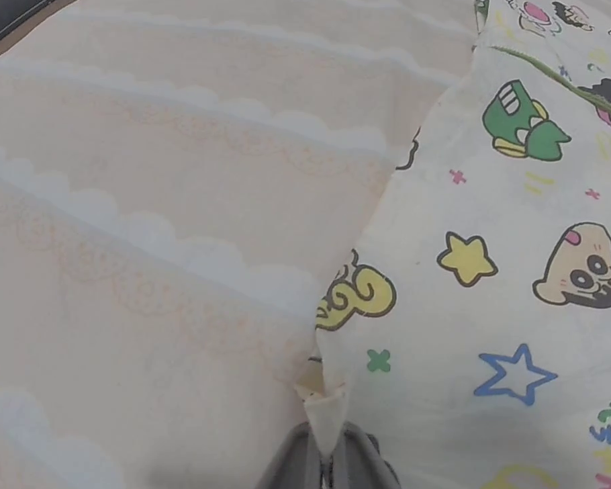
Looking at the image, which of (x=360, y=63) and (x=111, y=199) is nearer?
(x=111, y=199)

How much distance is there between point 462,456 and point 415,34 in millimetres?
238

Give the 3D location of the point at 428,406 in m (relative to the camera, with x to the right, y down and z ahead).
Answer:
(0.034, 0.045, 0.087)

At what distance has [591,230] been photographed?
121 millimetres

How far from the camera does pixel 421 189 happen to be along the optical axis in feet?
0.420

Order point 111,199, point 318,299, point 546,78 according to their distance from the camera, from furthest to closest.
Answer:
point 546,78, point 111,199, point 318,299

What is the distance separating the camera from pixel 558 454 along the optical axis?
0.255 ft

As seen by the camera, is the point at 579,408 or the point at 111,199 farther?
the point at 111,199

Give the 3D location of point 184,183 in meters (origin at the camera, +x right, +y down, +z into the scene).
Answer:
(-0.050, -0.025, 0.139)

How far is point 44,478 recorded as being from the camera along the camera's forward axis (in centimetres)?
8.1

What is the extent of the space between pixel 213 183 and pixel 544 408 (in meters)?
0.142

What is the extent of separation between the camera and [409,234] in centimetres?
11.6

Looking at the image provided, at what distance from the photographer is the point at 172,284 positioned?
0.115 m

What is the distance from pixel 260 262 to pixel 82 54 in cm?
21.3

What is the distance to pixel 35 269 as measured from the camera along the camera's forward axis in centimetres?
11.7

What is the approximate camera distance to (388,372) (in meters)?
0.093

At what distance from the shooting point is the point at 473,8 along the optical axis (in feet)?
0.780

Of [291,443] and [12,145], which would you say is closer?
[291,443]

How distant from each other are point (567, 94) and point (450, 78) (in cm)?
7.7

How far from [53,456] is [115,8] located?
0.318 metres

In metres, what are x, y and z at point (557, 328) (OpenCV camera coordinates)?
(0.084, 0.028, 0.097)

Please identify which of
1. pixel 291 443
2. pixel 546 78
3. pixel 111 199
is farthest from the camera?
pixel 546 78
